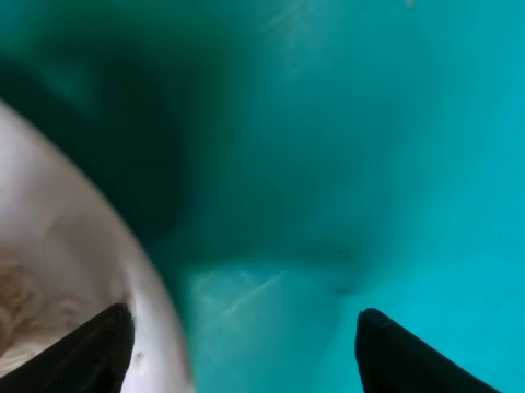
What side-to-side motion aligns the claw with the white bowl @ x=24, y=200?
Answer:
With respect to the gripper tips, the lateral displacement of the white bowl @ x=24, y=200 is 5.0cm to the left.
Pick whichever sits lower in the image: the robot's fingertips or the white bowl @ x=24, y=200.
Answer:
In the image, the robot's fingertips appear lower than the white bowl @ x=24, y=200.
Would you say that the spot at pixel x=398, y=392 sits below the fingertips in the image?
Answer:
Yes.
